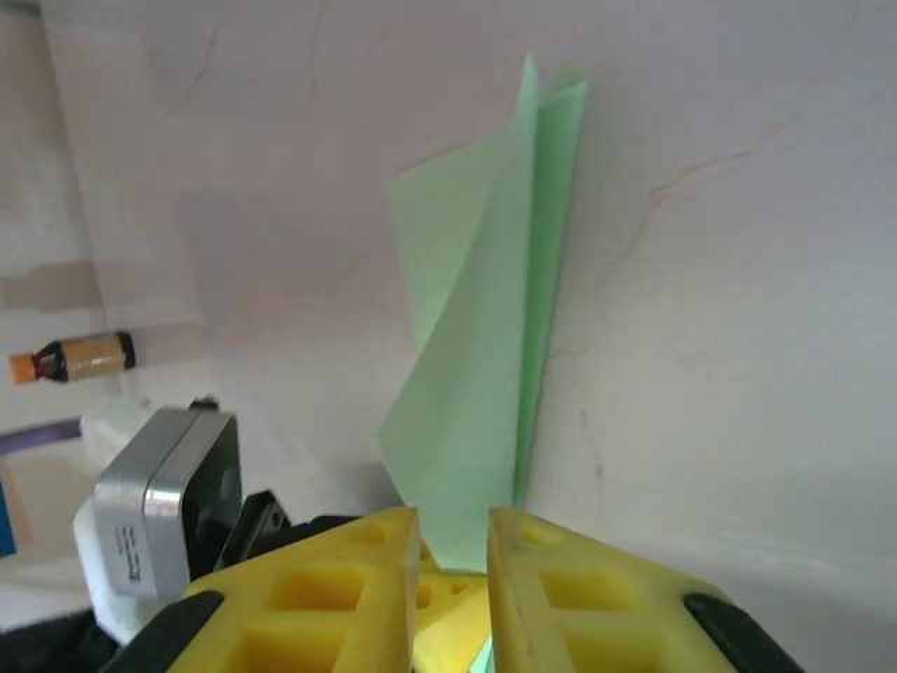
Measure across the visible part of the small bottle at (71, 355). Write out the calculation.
Real size ≈ 3.9 cm
Endpoints: (69, 340), (75, 378)
Size in the image = √((75 - 69)² + (378 - 340)²) = 38 px
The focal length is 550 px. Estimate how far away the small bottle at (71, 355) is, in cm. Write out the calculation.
Depth = focal length × real size / size in the image = 550 × 3.9 / 38 = 56.4 cm
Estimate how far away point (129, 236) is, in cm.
51.1
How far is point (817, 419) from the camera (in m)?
0.111
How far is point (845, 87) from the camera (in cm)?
9.9
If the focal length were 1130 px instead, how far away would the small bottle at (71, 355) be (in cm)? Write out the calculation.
Depth = focal length × real size / size in the image = 1130 × 3.9 / 38 = 116.0 cm
